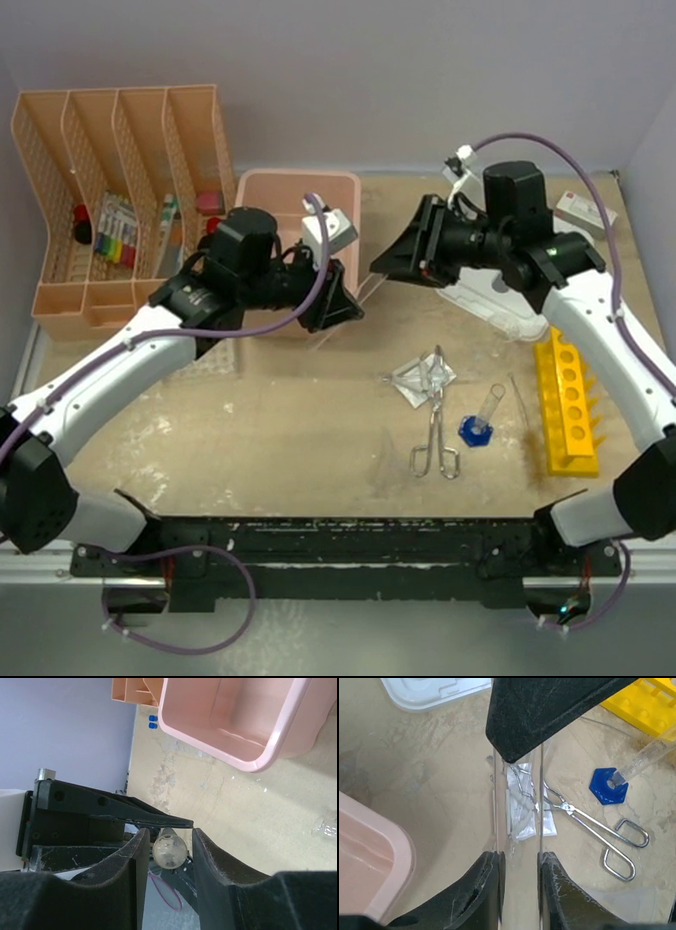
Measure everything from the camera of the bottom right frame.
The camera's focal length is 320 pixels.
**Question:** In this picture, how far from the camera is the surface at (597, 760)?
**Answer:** I'd say 44.2 cm.

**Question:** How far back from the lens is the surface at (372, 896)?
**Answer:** About 34.2 cm from the camera.

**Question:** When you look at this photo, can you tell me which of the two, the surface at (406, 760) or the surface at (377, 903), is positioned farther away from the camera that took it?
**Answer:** The surface at (406, 760) is deeper.

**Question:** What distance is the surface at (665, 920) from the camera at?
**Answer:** That's 38.6 cm.

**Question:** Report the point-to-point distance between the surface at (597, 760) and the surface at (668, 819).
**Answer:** ~13.0 cm

